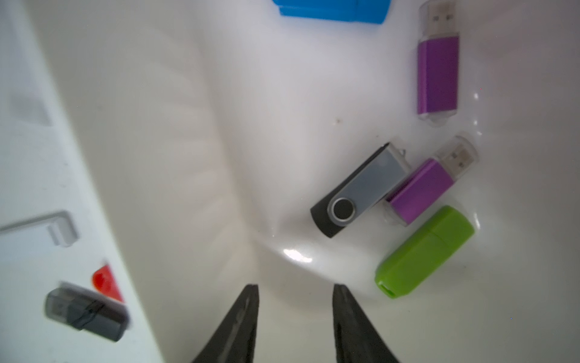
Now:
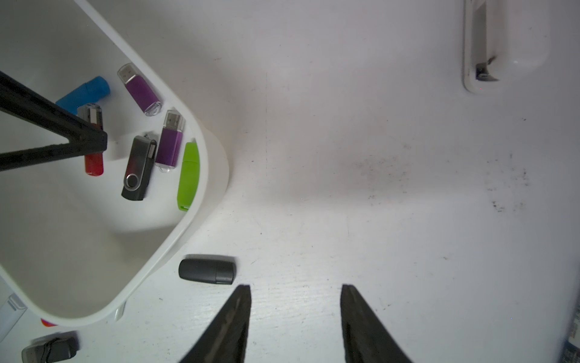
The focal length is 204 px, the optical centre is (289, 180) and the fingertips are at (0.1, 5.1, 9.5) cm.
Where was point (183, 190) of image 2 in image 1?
[398, 267]
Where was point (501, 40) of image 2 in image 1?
out of view
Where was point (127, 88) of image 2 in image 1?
[420, 48]
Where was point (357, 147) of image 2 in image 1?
out of view
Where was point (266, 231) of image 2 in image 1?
out of view
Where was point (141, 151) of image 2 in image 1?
[385, 178]
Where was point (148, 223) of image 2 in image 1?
[314, 265]
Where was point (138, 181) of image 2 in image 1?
[352, 215]
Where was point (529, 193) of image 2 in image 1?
out of view
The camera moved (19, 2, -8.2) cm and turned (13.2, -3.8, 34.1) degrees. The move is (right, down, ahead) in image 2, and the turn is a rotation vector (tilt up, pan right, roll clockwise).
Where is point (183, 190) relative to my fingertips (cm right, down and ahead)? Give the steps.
In image 1: (398, 267)
Lens distortion: small
With the camera's turn undone = (398, 267) rotated by (-13.2, 3.8, -34.1) degrees = (476, 235)
Shift in x = 476 − 183 = 293 px
Pixels from centre = 476 − 289 = 187 px
Depth = (focal length × move right − pixels from centre × move ahead) / shift = (204 × 19 − 187 × (-8.2)) / 293 = (3876 − (-1533.4)) / 293 = 5409.4 / 293 = 18.5 cm
Right of the camera = (x − centre x) × depth / focal length = (183 − 289) × 18.5 / 204 = -9.6 cm
Down from the camera = (y − centre y) × depth / focal length = (190 − 180) × 18.5 / 204 = 0.9 cm
Offset = (right, down, depth) − fingertips = (-9.6, 0.9, 18.5) − (0.1, 5.1, 9.5) = (-9.7, -4.2, 9.0) cm
Between the fingers? no
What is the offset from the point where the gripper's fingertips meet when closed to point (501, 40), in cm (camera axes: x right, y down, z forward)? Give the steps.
In image 1: out of view, so can't triangulate
Estimated depth ≈ 13.9 cm
Right of the camera ≈ 14.5 cm
Down from the camera ≈ -9.0 cm
Offset = (right, down, depth) − fingertips = (14.5, -9.0, 13.9) − (0.1, 5.1, 9.5) = (14.4, -14.1, 4.4) cm
Between the fingers? no
